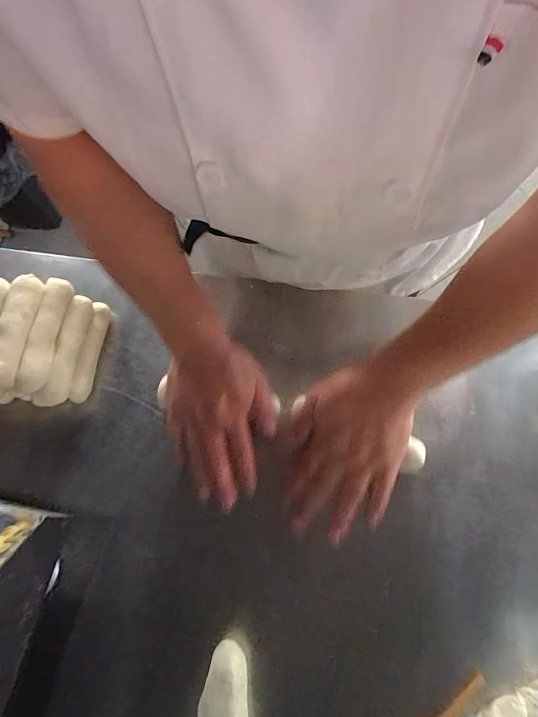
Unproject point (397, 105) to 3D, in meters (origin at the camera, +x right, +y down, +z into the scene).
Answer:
(0.073, -0.143, 0.215)

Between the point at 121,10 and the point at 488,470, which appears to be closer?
the point at 121,10

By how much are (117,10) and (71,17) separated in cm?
2.8

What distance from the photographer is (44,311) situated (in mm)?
482

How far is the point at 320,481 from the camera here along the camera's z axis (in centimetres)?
41.2

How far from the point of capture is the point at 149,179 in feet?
0.957

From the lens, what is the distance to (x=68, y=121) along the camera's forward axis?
0.262 metres

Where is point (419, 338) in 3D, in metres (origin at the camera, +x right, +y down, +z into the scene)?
(0.137, -0.019, 0.358)

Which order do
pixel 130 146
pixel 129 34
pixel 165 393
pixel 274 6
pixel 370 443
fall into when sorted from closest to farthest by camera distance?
1. pixel 274 6
2. pixel 129 34
3. pixel 130 146
4. pixel 370 443
5. pixel 165 393

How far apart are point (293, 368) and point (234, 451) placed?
13.5cm

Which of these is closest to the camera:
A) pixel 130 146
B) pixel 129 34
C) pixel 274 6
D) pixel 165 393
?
pixel 274 6

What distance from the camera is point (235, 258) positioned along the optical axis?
409mm

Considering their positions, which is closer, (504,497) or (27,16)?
(27,16)

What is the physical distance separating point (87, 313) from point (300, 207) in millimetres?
346

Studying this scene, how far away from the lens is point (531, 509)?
1.354ft

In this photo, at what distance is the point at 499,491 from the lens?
0.424 meters

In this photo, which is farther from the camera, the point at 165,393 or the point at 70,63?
the point at 165,393

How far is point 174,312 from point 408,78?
29.1 centimetres

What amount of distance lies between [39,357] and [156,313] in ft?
0.529

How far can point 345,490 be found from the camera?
0.409 metres

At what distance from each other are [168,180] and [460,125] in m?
0.196

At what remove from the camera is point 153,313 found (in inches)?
16.11

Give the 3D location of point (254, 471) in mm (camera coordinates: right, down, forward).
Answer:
(-15, 120, 435)
